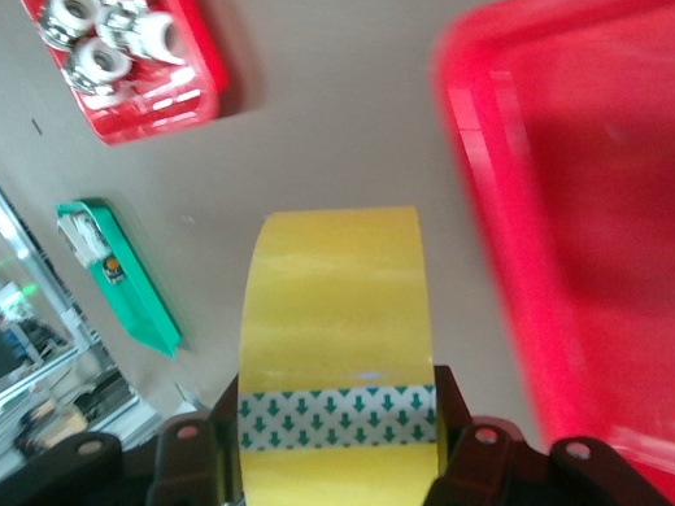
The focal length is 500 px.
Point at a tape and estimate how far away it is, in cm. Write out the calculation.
Pixel: (336, 419)
Edges: (240, 365), (431, 361)
Apparent size = sqrt((431 - 240)^2 + (365 - 361)^2) = 191 px
True size: about 4.9 cm
Distance = focal length * true size / apparent size = 500 * 4.9 / 191 = 12.8 cm
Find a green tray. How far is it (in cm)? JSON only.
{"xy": [135, 301], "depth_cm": 98.0}
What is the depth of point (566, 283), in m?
0.305
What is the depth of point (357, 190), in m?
0.396
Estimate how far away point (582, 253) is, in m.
0.289
